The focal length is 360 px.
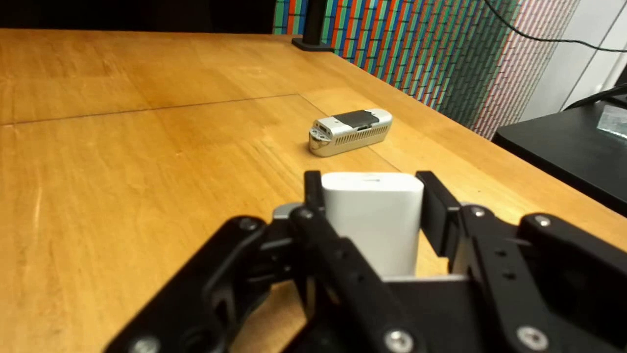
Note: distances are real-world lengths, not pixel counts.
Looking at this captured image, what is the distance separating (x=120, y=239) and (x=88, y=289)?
0.031 m

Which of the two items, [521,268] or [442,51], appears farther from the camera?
[442,51]

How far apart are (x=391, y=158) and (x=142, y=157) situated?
19.4cm

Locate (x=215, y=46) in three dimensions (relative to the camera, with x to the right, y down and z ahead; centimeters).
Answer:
(-13.2, -17.5, 47.5)

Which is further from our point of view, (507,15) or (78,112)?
(507,15)

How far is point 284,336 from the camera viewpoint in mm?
158

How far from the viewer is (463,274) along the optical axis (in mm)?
107

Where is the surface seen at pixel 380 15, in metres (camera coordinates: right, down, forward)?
(0.157, -0.388, 0.859)

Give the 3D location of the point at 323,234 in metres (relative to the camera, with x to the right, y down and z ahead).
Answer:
(0.003, 0.017, 0.106)

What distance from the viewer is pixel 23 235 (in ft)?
0.580

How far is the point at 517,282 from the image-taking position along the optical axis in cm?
8.3

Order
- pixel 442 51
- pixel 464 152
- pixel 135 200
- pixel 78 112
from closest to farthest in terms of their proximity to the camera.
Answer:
1. pixel 135 200
2. pixel 78 112
3. pixel 464 152
4. pixel 442 51

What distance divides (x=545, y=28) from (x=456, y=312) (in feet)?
5.286

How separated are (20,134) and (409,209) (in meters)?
0.259

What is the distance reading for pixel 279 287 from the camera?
0.178 meters

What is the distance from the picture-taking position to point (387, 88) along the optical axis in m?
0.460

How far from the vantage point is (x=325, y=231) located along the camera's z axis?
0.112 meters

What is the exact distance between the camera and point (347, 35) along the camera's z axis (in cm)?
83.2

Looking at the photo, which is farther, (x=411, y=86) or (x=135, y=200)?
(x=411, y=86)

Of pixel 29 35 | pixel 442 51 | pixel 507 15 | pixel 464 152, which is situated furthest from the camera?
pixel 507 15

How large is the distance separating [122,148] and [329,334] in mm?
227

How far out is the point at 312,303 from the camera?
0.101 metres

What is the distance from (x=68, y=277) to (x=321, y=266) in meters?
0.135
